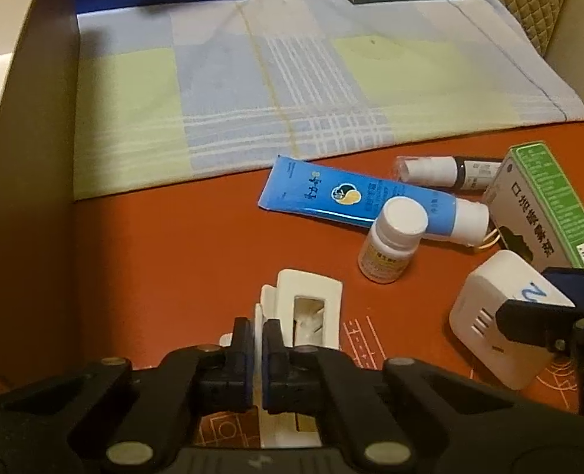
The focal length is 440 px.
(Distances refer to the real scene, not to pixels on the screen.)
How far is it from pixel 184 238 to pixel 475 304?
15.9cm

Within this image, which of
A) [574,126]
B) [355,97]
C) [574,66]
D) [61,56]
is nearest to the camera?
[61,56]

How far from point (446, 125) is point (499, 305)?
19.3 cm

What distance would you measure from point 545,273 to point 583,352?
0.070 metres

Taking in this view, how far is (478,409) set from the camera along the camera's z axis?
0.075 metres

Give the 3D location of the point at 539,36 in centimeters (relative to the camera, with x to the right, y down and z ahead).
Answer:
(54.9, -42.7, 77.7)

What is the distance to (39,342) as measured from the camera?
129mm

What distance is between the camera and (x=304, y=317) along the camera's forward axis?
192mm

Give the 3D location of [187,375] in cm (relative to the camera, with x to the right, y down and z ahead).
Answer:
(-2.2, 3.0, 8.9)

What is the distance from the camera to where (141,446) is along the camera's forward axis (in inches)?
2.40

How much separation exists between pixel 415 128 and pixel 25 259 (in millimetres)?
283

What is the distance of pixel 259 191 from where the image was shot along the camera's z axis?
0.271 metres

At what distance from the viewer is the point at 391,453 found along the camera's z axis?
0.201ft

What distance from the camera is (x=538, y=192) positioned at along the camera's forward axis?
221 mm

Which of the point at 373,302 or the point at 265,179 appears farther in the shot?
the point at 265,179

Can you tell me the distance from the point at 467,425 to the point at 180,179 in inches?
9.14

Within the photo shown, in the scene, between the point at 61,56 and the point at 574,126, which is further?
the point at 574,126

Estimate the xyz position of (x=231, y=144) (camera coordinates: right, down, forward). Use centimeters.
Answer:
(-4.0, -6.1, 28.6)

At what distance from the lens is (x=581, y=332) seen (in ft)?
0.423

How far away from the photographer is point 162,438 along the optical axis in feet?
0.206

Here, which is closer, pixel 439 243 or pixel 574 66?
pixel 439 243

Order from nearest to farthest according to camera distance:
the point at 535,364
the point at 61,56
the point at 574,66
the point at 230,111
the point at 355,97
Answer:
the point at 535,364 < the point at 61,56 < the point at 230,111 < the point at 355,97 < the point at 574,66

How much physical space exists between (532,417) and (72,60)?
34.9cm
